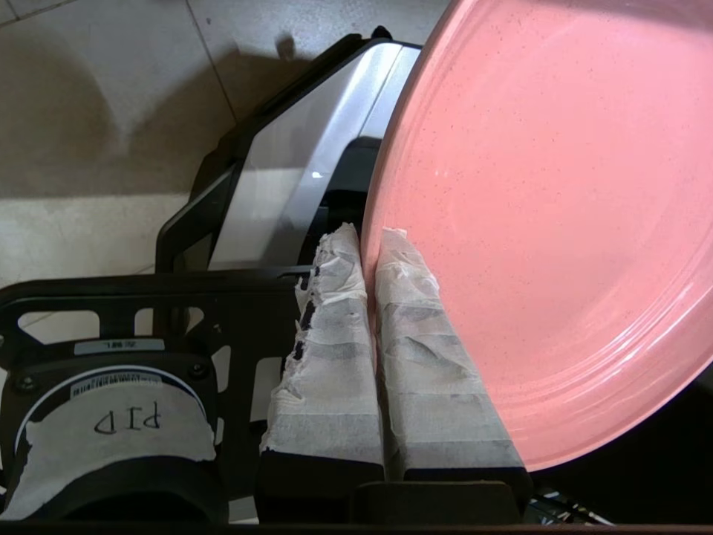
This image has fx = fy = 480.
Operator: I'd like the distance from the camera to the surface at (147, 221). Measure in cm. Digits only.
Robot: 65.5
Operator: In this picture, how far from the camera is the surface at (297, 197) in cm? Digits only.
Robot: 47.0
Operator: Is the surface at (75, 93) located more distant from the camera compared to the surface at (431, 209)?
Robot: yep
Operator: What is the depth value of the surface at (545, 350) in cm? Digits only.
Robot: 20.3
